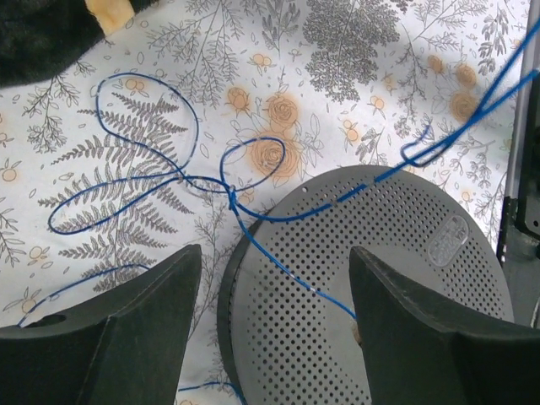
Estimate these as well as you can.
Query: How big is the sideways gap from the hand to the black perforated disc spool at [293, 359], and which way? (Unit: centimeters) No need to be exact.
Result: 1 centimeter right, roughly.
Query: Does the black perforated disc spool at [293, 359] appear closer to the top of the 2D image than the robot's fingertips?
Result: No.
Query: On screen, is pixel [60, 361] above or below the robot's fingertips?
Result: In the camera image, pixel [60, 361] is below the robot's fingertips.
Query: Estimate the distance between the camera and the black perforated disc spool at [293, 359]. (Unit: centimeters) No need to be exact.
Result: It's roughly 20 centimeters from the lens.
